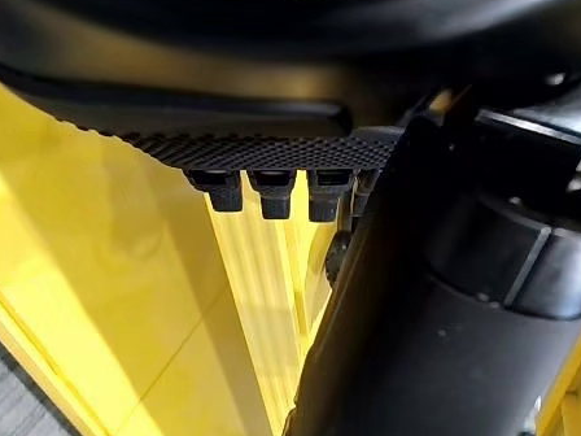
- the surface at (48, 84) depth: 6 cm.
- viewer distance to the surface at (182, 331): 83 cm.
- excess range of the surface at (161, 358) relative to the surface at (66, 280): 19 cm.
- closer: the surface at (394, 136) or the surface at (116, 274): The surface at (394, 136).
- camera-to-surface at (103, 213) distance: 63 cm.
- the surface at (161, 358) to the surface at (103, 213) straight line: 32 cm.
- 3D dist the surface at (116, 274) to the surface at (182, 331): 23 cm.
